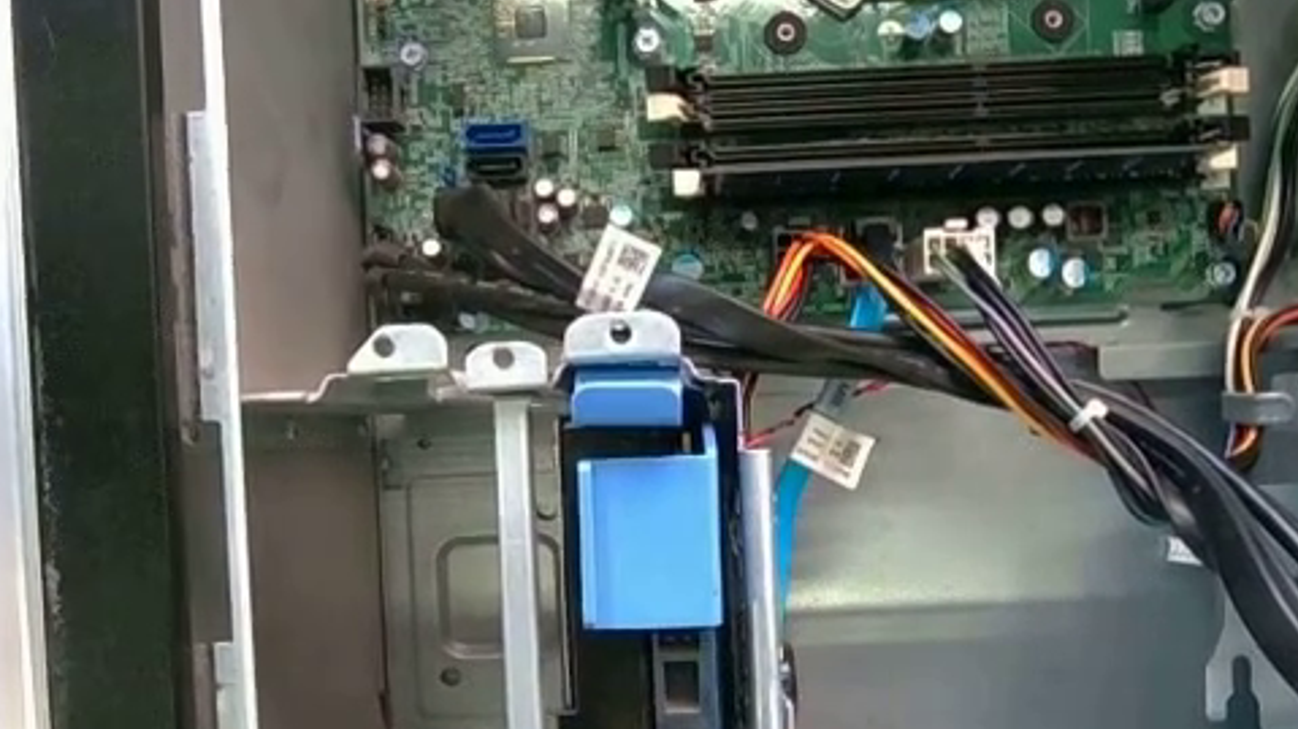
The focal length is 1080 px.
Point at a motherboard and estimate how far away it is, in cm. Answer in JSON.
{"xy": [700, 14], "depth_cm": 30.2}
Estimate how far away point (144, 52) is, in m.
0.15
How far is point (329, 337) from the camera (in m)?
0.26
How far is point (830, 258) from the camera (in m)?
0.28
